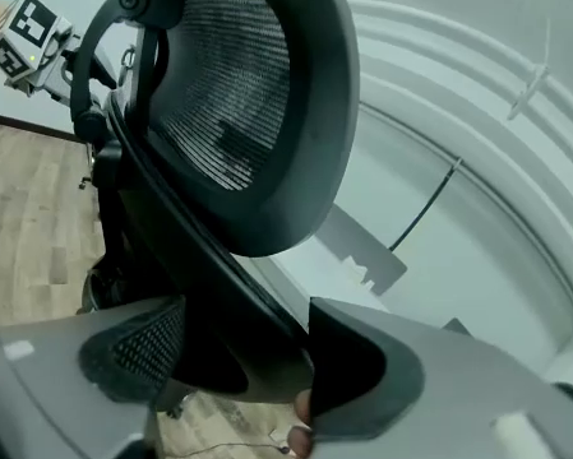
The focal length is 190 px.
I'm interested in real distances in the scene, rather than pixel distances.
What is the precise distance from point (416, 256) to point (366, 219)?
0.503m

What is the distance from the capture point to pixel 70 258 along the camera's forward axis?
869mm

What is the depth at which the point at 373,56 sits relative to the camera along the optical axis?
1200 millimetres

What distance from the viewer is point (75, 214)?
1.069 m

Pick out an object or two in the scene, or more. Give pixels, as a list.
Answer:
- frame bar (212,283)

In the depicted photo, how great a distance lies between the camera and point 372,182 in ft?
5.357

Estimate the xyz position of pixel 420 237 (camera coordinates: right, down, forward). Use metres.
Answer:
(1.074, 0.085, 1.468)

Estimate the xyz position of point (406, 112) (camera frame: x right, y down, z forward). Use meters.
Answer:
(0.994, -0.879, 1.308)

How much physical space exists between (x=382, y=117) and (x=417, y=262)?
124.3 cm

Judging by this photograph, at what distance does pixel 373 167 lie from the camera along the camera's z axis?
1621mm

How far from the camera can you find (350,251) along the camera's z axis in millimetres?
1412

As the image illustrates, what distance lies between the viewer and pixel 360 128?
5.401ft

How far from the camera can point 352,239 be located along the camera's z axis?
1.401 m

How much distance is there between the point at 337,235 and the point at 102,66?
148.3cm
